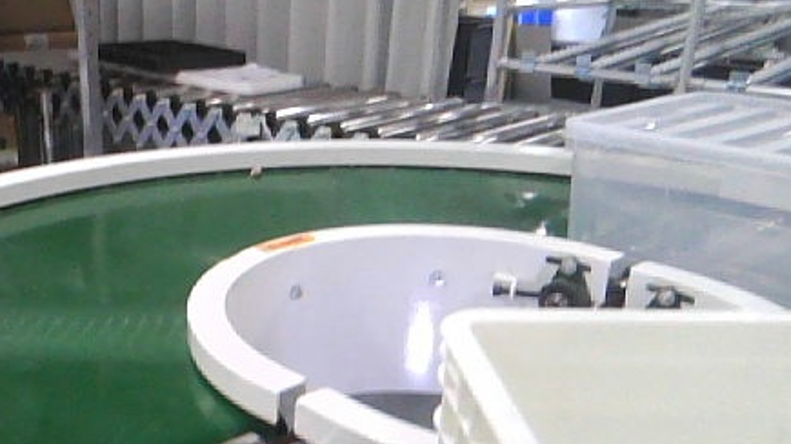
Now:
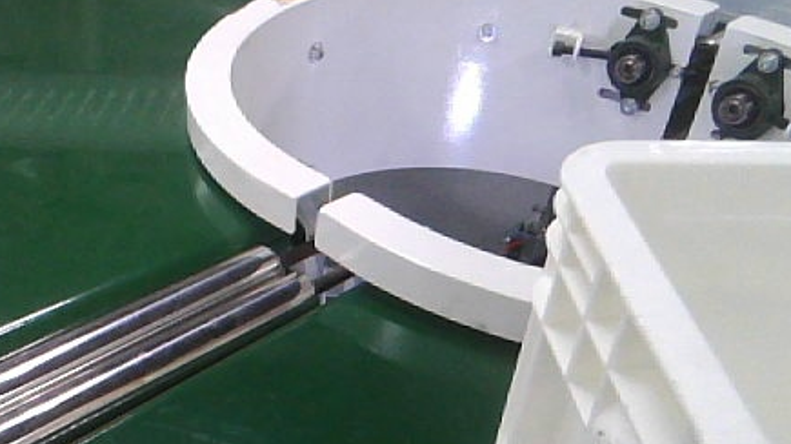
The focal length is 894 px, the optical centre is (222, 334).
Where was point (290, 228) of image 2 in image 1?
[273, 419]
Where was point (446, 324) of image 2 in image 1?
out of view
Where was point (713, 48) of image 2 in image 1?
[624, 288]
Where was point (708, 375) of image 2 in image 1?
[519, 431]
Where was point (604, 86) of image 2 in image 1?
hidden
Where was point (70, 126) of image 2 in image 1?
[90, 345]
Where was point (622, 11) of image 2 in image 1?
[547, 260]
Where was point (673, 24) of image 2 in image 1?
[588, 269]
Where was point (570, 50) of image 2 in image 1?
[507, 291]
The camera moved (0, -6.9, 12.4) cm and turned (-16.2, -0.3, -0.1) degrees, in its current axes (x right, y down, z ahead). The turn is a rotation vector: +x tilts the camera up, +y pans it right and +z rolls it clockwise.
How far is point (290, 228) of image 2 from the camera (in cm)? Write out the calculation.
Same point in image 1: (273, 419)
Lens distortion: small
Corrected for the turn = (273, 419) rotated by (16.2, 0.3, 0.1) degrees = (279, 164)
Shift in y = 164 - 228 = -64 px
Pixels from centre = 164 - 334 = -170 px
Depth = (focal length * move down - pixels from centre * move ahead) / shift = (894 * (-6.9) - (-170) * 12.4) / (-64) = (-6168.6 - (-2108)) / (-64) = -4060.6 / (-64) = 63.4 cm
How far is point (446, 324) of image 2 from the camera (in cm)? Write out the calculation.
Same point in image 1: out of view, so can't triangulate
Depth by eye ~ 57.7 cm
